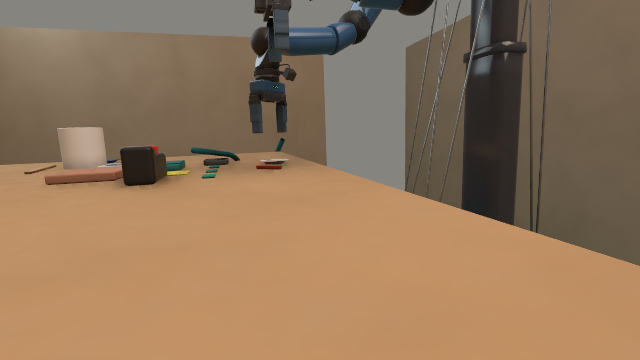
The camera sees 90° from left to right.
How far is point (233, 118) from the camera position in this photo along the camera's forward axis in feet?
10.463

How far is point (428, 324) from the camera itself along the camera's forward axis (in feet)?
0.509

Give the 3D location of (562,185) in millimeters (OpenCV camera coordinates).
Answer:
(1564, 35, 2055)

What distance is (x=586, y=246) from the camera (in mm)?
1939

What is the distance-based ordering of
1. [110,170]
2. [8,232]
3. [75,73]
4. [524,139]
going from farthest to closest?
[75,73] > [524,139] > [110,170] > [8,232]

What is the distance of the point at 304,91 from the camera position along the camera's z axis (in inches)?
131.48

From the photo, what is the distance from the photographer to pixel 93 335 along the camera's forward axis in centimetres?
15.6

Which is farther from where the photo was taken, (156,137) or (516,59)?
(156,137)

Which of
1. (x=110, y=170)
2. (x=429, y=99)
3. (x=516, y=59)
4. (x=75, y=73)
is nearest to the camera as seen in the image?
(x=110, y=170)

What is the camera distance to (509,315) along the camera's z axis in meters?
0.160

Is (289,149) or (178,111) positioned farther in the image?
(289,149)

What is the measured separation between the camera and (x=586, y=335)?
0.470 feet

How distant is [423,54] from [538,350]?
3.702 meters

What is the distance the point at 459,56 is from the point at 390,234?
3.080 meters

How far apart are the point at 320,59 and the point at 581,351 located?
3475 mm

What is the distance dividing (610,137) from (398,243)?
218.3 centimetres

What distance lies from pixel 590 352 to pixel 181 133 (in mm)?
3328

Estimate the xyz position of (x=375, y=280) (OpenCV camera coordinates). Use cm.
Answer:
(3.5, 6.4, 20.3)

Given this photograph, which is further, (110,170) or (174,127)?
(174,127)

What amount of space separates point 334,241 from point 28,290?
0.214 meters

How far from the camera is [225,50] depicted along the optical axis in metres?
3.088

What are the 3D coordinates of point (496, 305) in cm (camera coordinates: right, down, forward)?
(9.4, 6.7, 17.0)

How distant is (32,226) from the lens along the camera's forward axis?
0.363 metres
